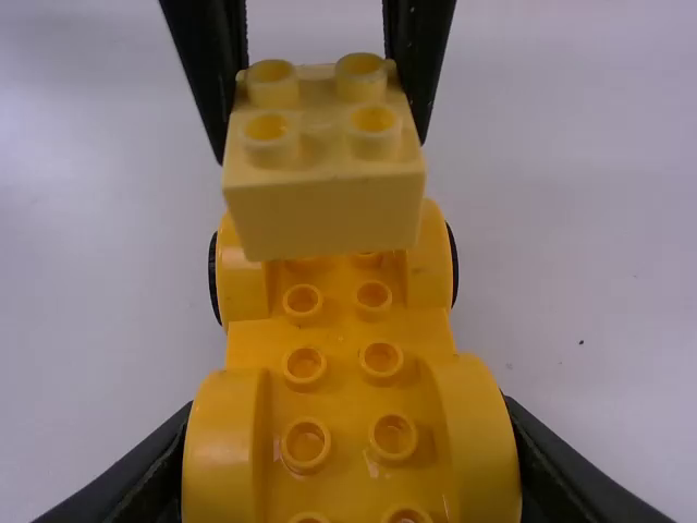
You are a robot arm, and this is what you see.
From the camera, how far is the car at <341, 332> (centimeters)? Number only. 10
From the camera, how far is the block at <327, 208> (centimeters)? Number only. 7
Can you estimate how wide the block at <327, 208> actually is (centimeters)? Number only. 3
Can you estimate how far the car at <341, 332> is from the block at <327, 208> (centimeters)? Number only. 4
